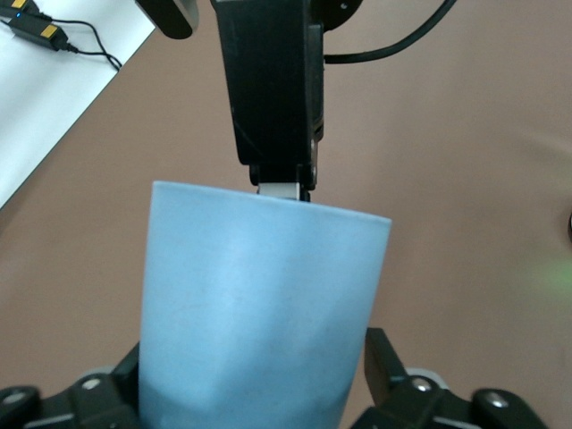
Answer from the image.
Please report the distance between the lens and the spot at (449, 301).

That's 0.578 m.

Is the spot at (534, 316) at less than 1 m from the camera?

Yep.

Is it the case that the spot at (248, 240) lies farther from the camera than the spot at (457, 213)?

Nope.

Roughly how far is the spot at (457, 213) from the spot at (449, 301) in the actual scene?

Roughly 0.165 m.

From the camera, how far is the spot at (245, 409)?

The spot at (245, 409) sits about 0.094 m away.

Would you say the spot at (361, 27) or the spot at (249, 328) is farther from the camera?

It would be the spot at (361, 27).

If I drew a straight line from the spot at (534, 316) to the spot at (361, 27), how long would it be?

Straight line: 0.680 m.

